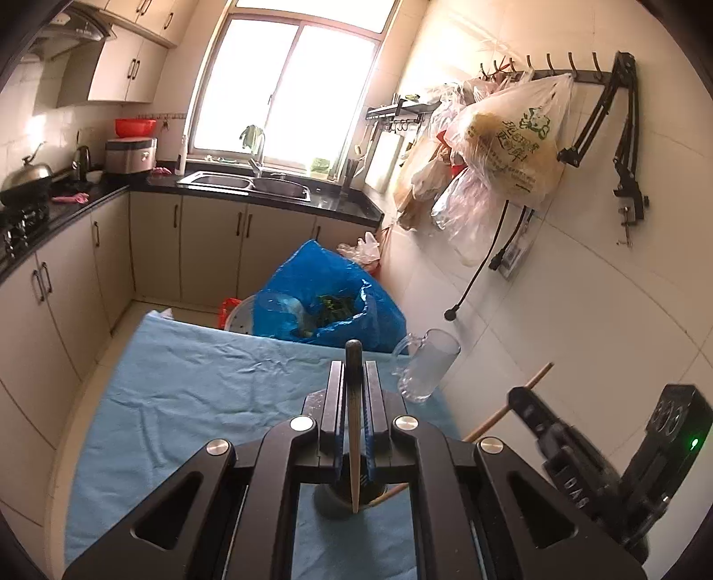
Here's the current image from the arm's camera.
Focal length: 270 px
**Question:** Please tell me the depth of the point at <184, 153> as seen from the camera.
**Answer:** 126.2 centimetres.

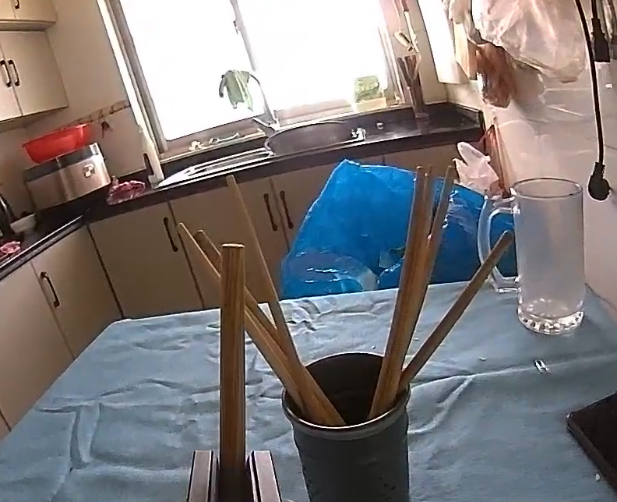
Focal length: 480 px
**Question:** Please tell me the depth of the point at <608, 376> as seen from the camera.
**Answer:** 38.1 centimetres.

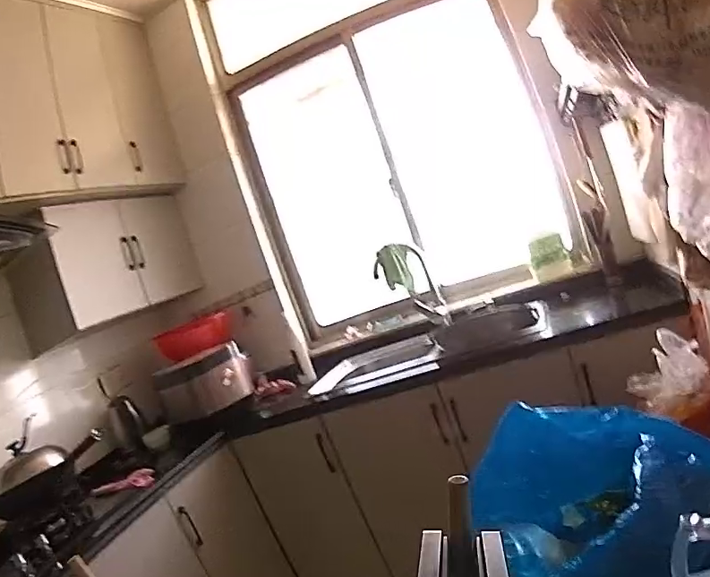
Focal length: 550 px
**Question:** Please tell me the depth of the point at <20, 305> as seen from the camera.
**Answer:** 169.0 centimetres.

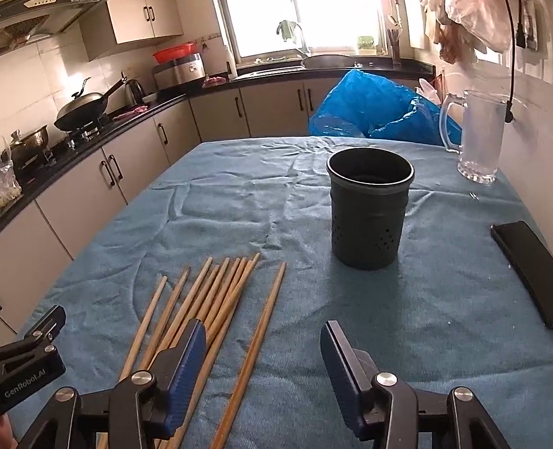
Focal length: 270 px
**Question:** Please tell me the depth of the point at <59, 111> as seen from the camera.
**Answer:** 98.0 centimetres.

